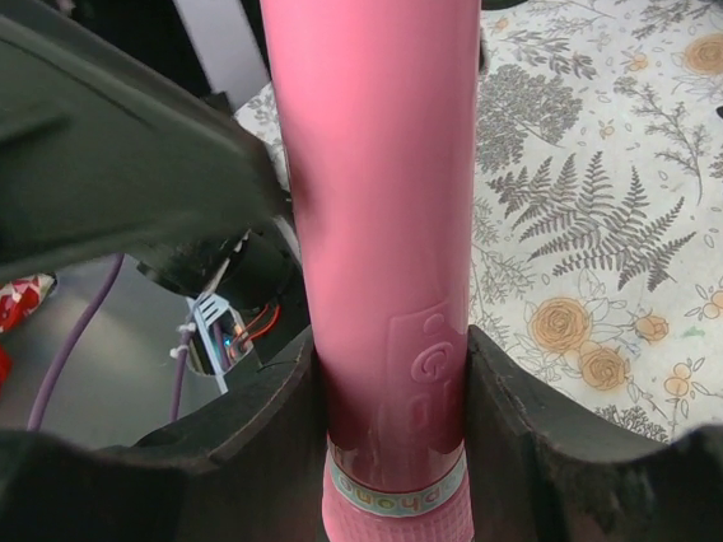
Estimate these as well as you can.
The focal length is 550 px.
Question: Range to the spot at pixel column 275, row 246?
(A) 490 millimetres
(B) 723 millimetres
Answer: A

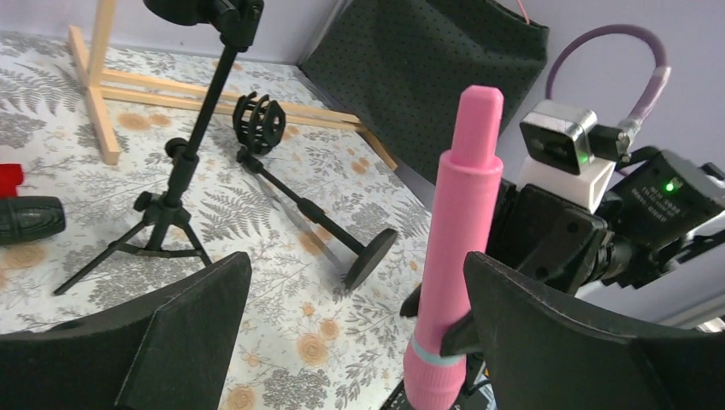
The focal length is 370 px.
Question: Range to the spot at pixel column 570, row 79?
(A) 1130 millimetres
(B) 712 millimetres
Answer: B

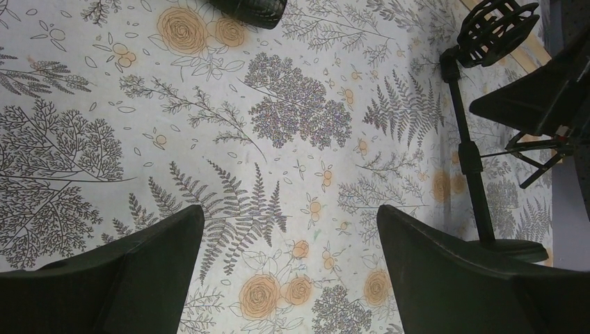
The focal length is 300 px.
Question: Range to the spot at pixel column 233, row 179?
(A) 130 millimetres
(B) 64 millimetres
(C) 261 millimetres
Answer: C

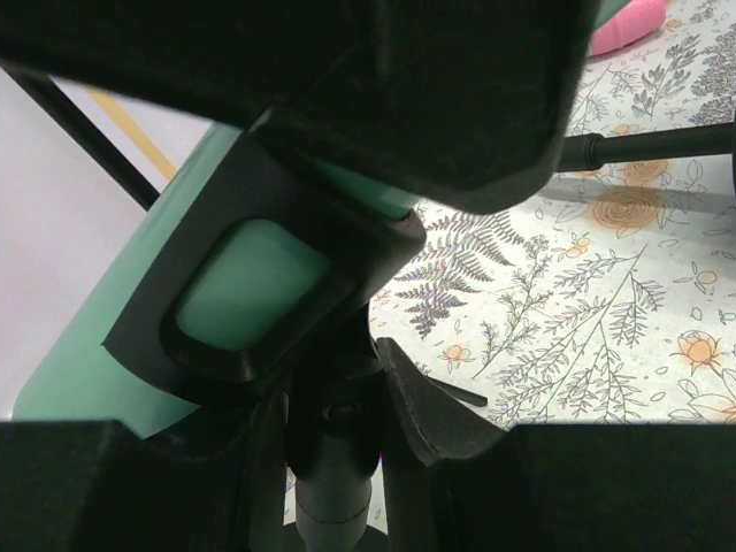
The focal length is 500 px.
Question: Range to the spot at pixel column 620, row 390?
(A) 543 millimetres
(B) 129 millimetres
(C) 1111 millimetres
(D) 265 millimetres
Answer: D

